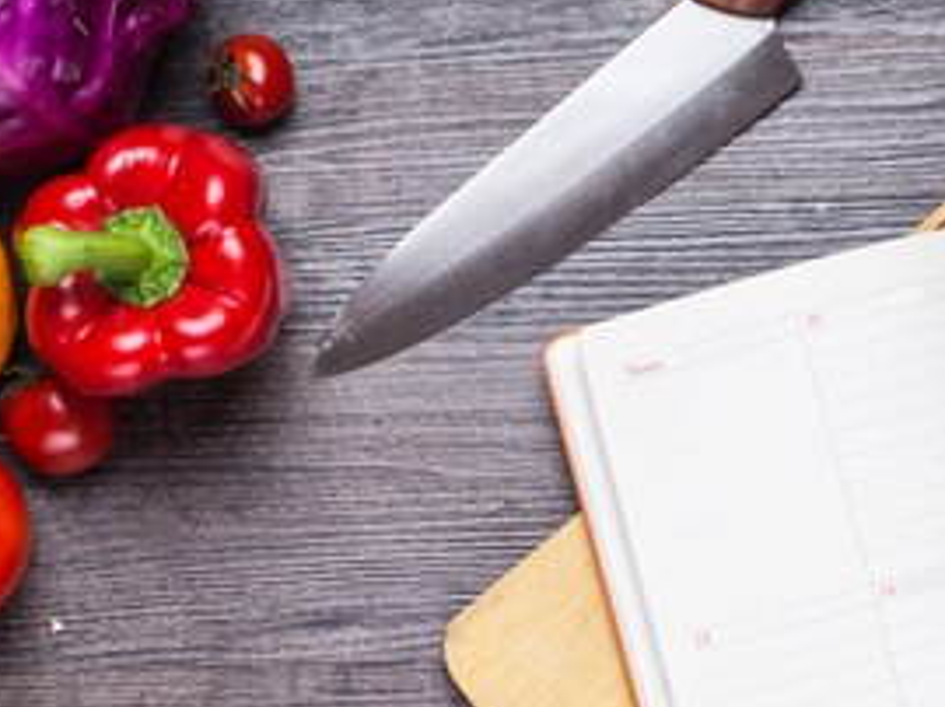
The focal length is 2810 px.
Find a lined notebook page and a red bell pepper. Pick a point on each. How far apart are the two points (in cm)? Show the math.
Lined notebook page: pixel (838, 593), depth ≈ 89.3 cm
Red bell pepper: pixel (152, 264), depth ≈ 87.6 cm
Gap in the image plane ≈ 23.9 cm
Depth gap = 89.3 − 87.6 = 1.7 cm
Straight-line distance = √(gap in the image plane² + depth gap²) = √(23.9² + 1.7²) = 24.0 cm
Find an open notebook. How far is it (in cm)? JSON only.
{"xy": [929, 547], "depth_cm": 89.2}
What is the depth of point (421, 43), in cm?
93.3
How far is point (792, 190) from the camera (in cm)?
92.4
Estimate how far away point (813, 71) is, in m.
0.924
